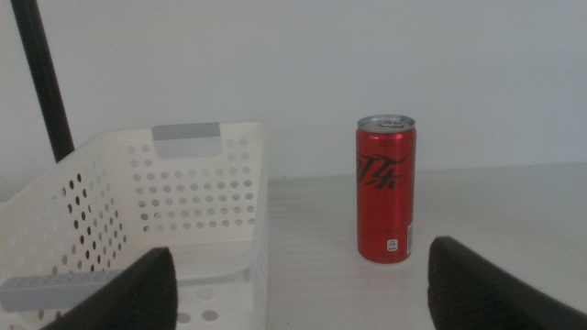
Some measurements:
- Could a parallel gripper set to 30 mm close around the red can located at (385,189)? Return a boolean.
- false
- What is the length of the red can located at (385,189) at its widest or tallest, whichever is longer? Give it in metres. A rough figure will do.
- ~0.15 m
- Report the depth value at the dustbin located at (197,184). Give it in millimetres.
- ~466 mm
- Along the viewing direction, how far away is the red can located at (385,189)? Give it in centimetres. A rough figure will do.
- ~39 cm
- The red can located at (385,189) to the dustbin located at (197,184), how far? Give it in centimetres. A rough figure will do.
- ~21 cm
